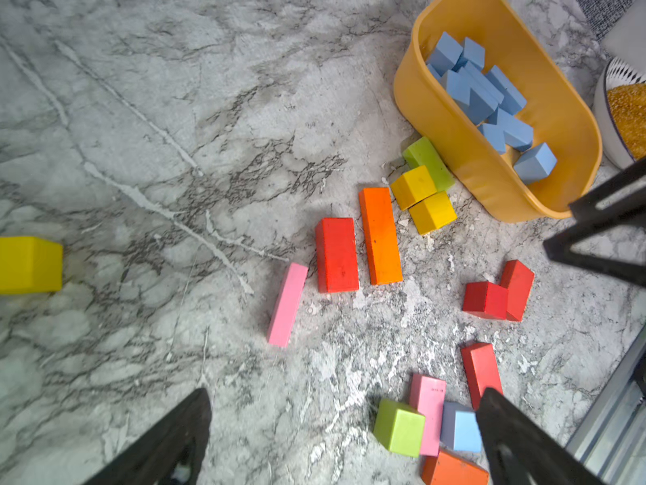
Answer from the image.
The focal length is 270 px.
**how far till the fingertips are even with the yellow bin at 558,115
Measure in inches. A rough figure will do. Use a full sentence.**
For the fingertips to be even with the yellow bin at 558,115, the arm must advance 12 inches.

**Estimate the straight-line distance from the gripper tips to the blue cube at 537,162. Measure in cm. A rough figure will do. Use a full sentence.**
The blue cube at 537,162 is located 35 centimetres from the end effector's fingertips.

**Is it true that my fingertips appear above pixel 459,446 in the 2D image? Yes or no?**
Yes.

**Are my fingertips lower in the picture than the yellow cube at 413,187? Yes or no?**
Yes.

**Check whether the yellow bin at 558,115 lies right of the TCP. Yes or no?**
yes

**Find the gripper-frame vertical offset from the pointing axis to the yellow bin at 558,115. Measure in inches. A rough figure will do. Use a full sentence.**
The up/down move of the end effector in its own frame that lines it up with the yellow bin at 558,115 is 3 inches up.

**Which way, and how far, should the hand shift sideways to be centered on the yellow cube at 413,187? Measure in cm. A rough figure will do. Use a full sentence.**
Laterally, the yellow cube at 413,187 lies away from the gripper tips by 7 centimetres right.

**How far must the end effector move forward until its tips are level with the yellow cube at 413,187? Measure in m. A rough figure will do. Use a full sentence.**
The forward distance from the fingertips along the gripper's axis to the yellow cube at 413,187 is 0.19 metres.

